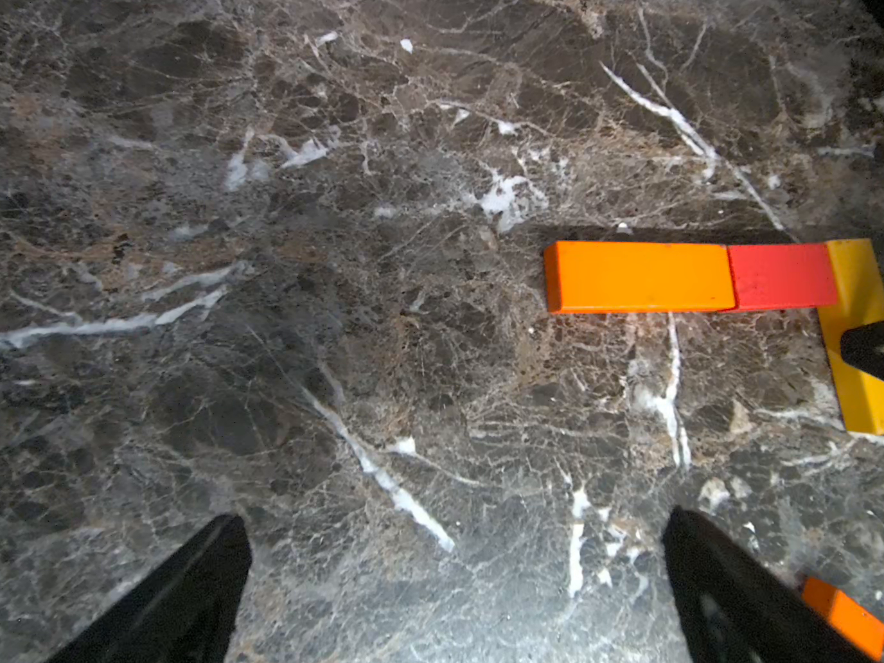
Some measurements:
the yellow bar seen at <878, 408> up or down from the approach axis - Down
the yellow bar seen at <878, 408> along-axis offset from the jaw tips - 98mm
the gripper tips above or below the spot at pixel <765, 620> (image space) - Above
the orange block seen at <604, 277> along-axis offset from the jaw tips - 111mm
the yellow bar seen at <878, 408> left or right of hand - Right
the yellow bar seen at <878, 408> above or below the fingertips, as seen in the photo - Above
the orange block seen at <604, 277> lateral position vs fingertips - Right: 68mm
